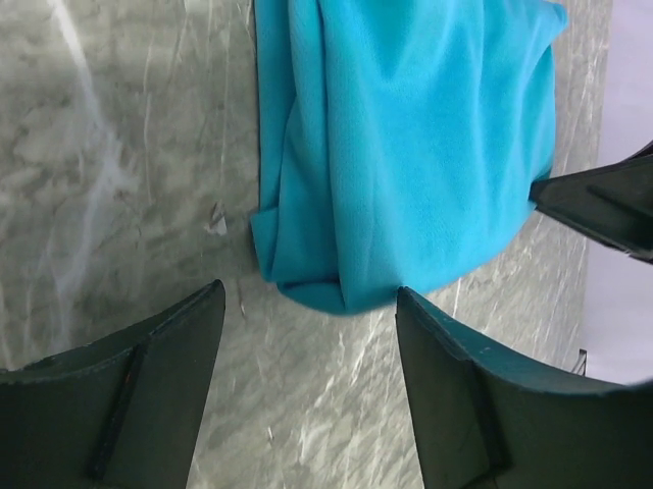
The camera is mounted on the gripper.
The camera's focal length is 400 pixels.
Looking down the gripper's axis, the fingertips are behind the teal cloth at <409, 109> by 6.9 cm.
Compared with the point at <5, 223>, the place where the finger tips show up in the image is lower.
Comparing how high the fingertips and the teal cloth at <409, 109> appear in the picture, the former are lower.
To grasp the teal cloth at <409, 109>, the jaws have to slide right.
